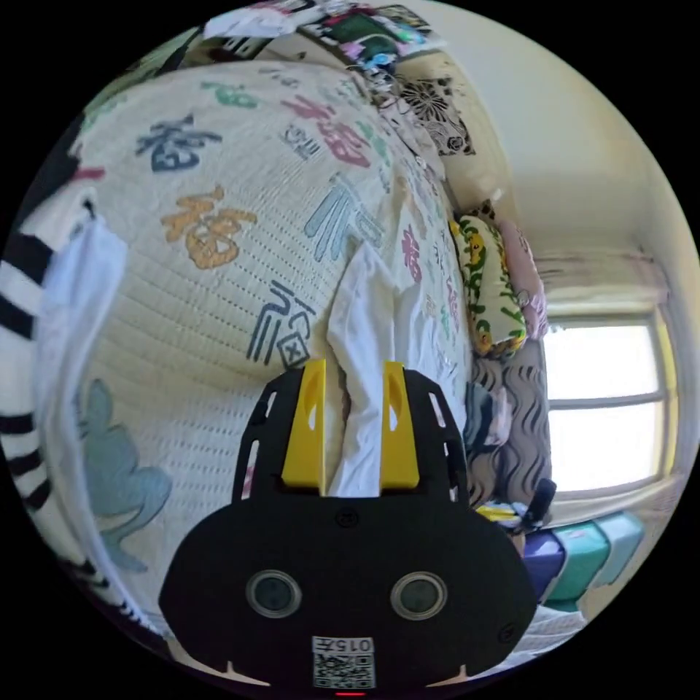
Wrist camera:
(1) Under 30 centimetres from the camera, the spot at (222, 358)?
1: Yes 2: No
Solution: 1
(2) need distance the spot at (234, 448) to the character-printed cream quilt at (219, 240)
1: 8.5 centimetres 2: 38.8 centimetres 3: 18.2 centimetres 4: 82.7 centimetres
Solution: 3
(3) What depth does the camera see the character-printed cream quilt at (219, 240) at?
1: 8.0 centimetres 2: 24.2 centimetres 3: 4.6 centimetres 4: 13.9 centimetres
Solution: 4
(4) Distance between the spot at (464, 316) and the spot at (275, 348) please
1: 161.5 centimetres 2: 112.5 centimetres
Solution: 2
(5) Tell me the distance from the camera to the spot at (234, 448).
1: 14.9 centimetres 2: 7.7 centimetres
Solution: 1
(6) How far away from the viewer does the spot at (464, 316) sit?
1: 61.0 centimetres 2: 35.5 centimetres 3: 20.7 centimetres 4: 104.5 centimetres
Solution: 4
